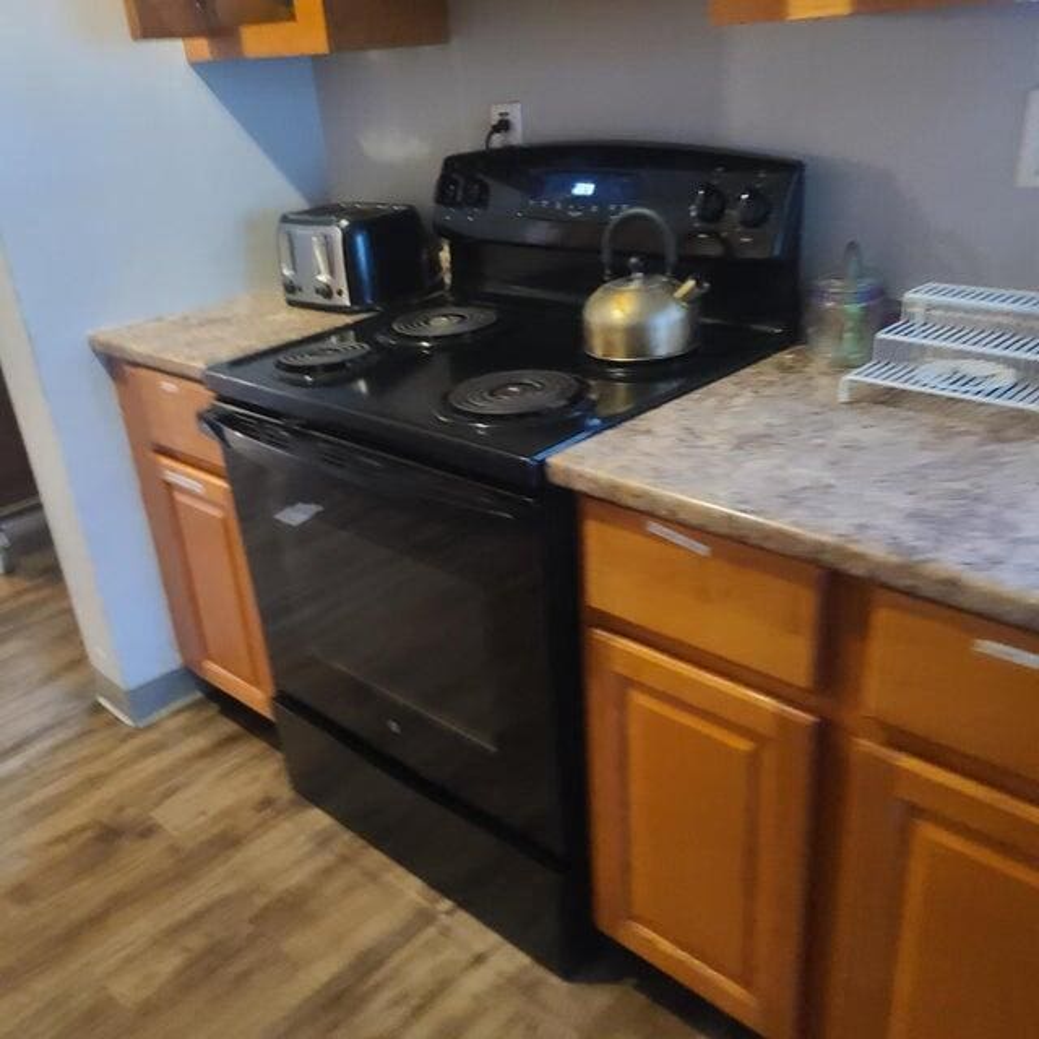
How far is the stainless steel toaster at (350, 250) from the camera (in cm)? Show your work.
Endpoints: (278, 256), (439, 256)
Real size ~ 31.4 cm
Size in pixels = 439 - 278 = 161 px
Focal length ~ 1070 px
Depth = focal length * real size / size in pixels = 1070 * 31.4 / 161 = 208.7 cm
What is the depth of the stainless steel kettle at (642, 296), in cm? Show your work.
Endpoints: (642, 206), (642, 363)
Real size ~ 23.0 cm
Size in pixels = 363 - 206 = 157 px
Depth = focal length * real size / size in pixels = 1070 * 23.0 / 157 = 156.8 cm
